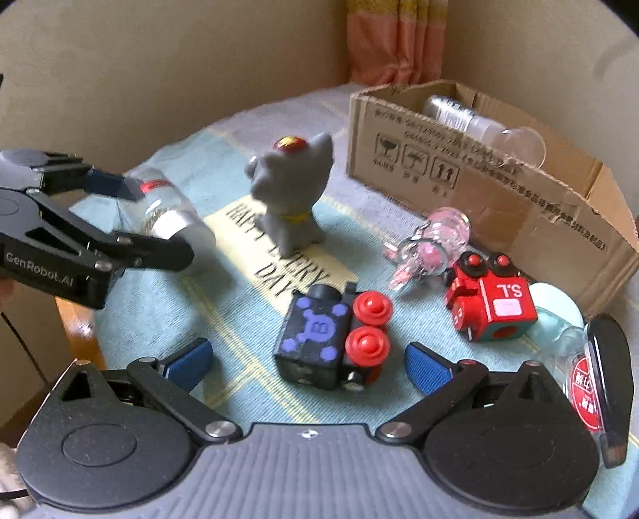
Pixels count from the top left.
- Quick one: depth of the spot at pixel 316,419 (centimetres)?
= 12.9
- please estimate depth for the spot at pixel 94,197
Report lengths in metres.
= 0.244
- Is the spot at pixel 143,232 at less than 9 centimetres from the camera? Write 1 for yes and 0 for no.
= 0
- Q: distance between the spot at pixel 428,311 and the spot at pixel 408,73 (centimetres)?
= 63.6
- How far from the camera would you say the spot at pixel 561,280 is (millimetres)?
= 155
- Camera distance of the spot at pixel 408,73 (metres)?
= 0.547
